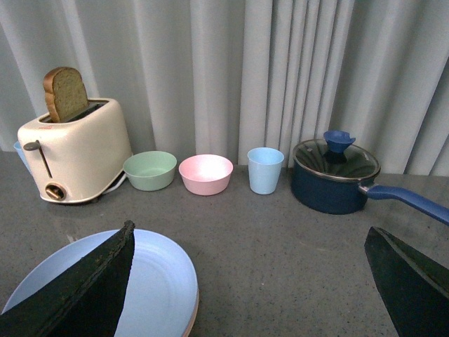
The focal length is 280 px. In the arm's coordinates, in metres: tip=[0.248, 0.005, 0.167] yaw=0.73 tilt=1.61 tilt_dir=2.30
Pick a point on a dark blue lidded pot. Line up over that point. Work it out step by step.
Dark blue lidded pot: at (334, 175)
Going straight down, the gripper lands: below the picture
Offset right in the picture ≈ 0.185 m
Offset up in the picture ≈ 0.362 m
Picture right, in the arm's axes = (cos(yaw), sin(yaw)) = (cos(0.73), sin(0.73)) = (0.745, 0.667)
Picture up, in the arm's axes = (-sin(yaw), cos(yaw)) = (-0.667, 0.745)
Move = offset right × picture right + offset up × picture up = 0.185 × (0.745, 0.667) + 0.362 × (-0.667, 0.745) = (-0.104, 0.393) m
New position = tip + move = (0.248, 0.005) + (-0.104, 0.393) = (0.144, 0.398) m
Distance to move = √((-0.104)² + 0.393²) = 0.407 m
Lined up before the move (within 0.02 m)? 0.407 ≥ 0.02, so no
